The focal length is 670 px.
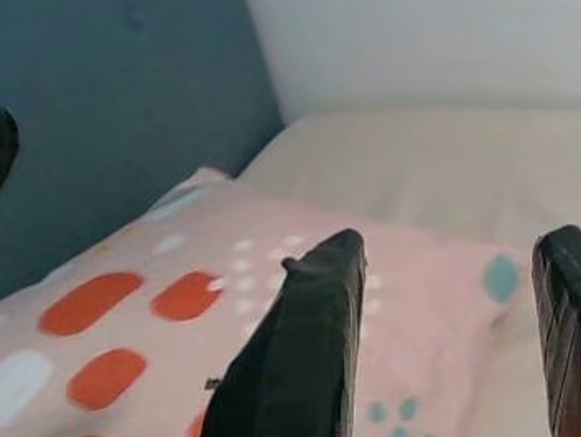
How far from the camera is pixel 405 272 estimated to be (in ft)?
1.624

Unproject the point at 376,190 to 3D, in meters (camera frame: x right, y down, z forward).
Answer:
(0.100, -0.032, 0.767)

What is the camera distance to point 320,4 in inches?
33.90

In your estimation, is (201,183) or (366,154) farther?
(366,154)

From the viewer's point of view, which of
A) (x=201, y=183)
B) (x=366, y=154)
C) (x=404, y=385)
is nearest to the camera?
(x=404, y=385)

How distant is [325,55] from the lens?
35.44 inches

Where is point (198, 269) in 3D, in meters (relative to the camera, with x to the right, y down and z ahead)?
(-0.066, 0.037, 0.507)

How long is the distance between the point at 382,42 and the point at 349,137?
0.132 metres

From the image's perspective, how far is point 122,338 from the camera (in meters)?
0.464

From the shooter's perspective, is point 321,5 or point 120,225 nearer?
point 120,225

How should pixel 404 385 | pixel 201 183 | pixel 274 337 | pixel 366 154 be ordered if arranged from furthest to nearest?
1. pixel 366 154
2. pixel 201 183
3. pixel 404 385
4. pixel 274 337

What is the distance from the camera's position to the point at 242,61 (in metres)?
0.899

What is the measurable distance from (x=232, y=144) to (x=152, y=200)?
0.530ft

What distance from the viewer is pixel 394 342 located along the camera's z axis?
462 millimetres

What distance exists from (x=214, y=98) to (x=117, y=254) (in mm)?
355

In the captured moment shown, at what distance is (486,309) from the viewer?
50.6 cm

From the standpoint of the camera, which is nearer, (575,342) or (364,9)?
(575,342)

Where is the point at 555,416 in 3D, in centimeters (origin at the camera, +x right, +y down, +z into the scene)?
(3.6, 2.7, 8.9)

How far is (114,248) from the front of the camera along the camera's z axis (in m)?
0.567

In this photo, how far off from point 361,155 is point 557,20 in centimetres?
28.8

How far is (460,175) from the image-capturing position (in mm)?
749

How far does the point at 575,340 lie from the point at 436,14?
2.582ft

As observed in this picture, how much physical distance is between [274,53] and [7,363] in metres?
0.593
